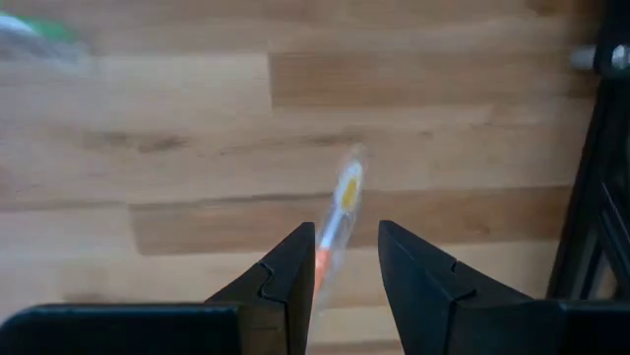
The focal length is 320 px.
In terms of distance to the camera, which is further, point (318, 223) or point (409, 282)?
point (318, 223)

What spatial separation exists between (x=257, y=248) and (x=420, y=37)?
0.171 m

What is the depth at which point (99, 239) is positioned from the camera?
222 mm

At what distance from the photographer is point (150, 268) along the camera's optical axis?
0.757 ft

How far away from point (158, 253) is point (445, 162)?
0.207 meters

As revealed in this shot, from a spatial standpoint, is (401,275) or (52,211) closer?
(401,275)

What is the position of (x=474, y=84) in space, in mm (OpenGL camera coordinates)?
(90, 54, -187)

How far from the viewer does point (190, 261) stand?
22.9cm

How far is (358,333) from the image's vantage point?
9.90 inches

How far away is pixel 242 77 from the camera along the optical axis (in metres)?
0.186

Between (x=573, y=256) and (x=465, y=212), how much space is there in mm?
81

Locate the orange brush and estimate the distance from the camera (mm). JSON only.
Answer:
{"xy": [335, 222], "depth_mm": 216}

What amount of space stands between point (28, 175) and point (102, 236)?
6.0 centimetres

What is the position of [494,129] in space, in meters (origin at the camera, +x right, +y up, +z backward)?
(0.107, 0.029, -0.196)

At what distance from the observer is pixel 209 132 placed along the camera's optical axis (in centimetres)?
19.7

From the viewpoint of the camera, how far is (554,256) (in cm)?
22.7

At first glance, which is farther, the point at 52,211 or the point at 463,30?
the point at 52,211

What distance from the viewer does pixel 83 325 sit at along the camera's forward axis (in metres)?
0.034
